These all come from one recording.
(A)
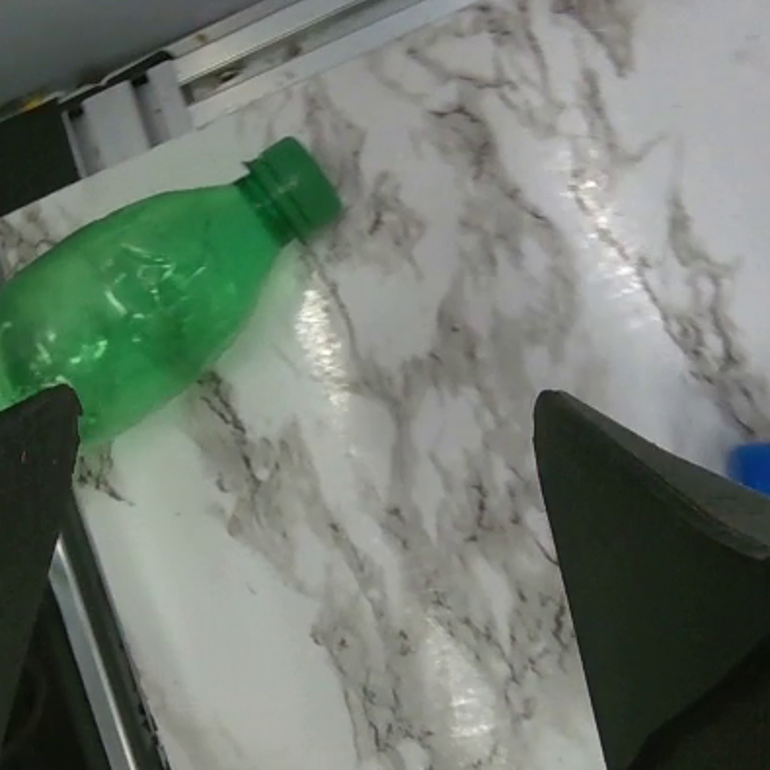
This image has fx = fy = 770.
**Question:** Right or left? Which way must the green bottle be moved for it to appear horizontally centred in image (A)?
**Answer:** right

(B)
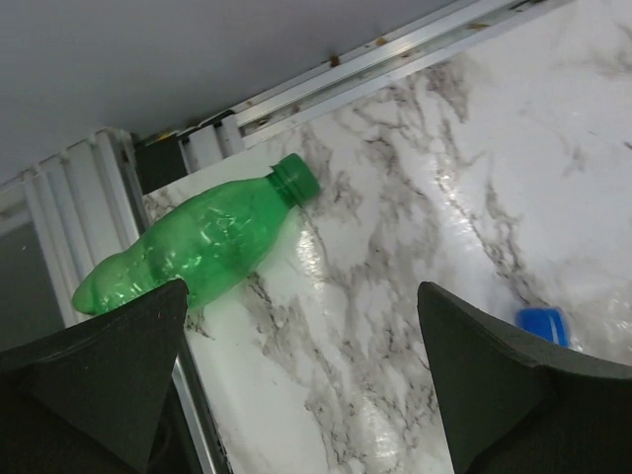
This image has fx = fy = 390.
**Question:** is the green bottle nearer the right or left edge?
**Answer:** left

